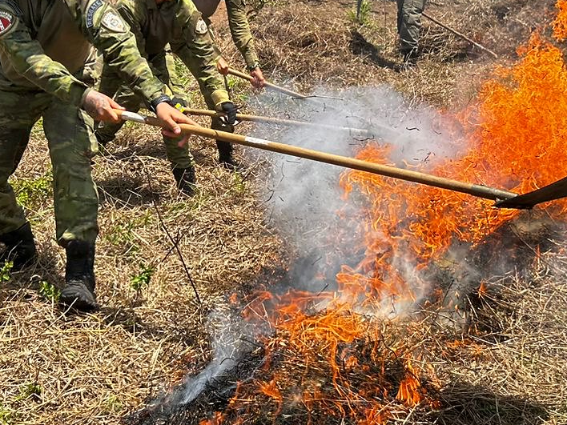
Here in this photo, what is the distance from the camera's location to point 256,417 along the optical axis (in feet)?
11.1

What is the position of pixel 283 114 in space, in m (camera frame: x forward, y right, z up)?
(7.50, -0.01, 1.03)

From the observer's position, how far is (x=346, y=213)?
4891 mm

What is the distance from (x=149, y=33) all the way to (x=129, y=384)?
3.33 metres

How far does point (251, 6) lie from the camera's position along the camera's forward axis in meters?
11.5

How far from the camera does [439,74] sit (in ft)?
28.7

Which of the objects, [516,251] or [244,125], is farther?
[244,125]

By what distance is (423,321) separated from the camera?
13.4 ft

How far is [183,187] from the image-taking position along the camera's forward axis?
583cm

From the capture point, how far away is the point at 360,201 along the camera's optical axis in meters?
4.99

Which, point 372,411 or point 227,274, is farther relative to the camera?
point 227,274

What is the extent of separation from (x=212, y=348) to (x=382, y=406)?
34.7 inches

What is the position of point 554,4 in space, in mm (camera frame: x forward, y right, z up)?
(10615, 3939, 3062)

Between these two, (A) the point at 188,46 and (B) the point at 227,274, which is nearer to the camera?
(B) the point at 227,274

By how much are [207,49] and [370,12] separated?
6.43m

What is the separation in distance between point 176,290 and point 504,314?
1.89 metres

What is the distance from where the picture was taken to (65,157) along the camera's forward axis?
388 centimetres

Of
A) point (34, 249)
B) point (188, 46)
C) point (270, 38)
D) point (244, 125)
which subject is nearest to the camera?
point (34, 249)

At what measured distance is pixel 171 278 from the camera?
450 cm

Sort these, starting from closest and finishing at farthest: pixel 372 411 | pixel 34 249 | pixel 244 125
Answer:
1. pixel 372 411
2. pixel 34 249
3. pixel 244 125

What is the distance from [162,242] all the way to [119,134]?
2366 millimetres

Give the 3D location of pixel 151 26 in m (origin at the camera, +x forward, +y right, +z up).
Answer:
(5.83, -1.11, 1.56)

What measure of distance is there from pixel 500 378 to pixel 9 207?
9.32 feet
